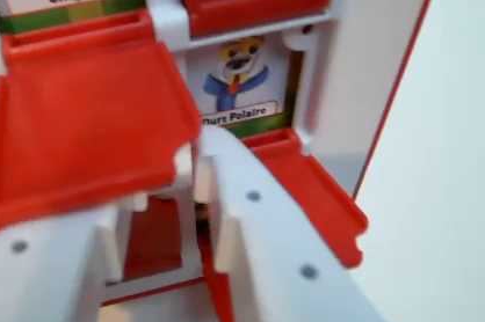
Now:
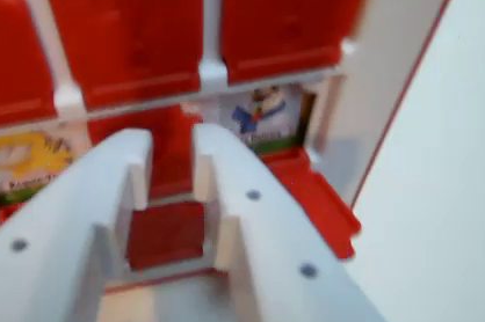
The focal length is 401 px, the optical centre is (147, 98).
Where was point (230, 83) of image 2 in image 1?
[193, 36]
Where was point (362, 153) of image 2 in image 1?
[363, 129]
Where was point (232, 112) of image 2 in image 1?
[204, 82]
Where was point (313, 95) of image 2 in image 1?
[300, 55]
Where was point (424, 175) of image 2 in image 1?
[432, 164]
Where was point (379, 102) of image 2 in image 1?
[381, 59]
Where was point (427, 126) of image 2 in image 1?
[432, 109]
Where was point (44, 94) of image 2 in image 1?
out of view
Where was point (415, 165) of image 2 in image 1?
[422, 153]
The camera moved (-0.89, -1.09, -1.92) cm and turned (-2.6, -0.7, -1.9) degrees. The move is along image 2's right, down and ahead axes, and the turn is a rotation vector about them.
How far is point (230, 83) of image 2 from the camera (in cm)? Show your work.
Match in image 1: (193, 36)
Lens distortion: small
Corrected for the turn = (193, 36) rotated by (2.6, 0.7, 1.9) degrees = (201, 19)
Parallax in y = 19 - 83 = -64 px
Pixels from centre = 19 - 98 = -79 px
Depth = (focal length * move down - pixels from centre * move ahead) / parallax = (401 * (-1.09) - (-79) * (-1.92)) / (-64) = (-437.09 - 151.68) / (-64) = -588.77 / (-64) = 9.2 cm
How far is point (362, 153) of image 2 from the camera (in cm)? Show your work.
Match in image 1: (363, 129)
Lens distortion: small
Corrected for the turn = (363, 129) rotated by (2.6, 0.7, 1.9) degrees = (368, 118)
Parallax in y = 118 - 153 = -35 px
Pixels from centre = 118 - 98 = 20 px
Depth = (focal length * move down - pixels from centre * move ahead) / parallax = (401 * (-1.09) - 20 * (-1.92)) / (-35) = (-437.09 - (-38.4)) / (-35) = -398.69 / (-35) = 11.4 cm
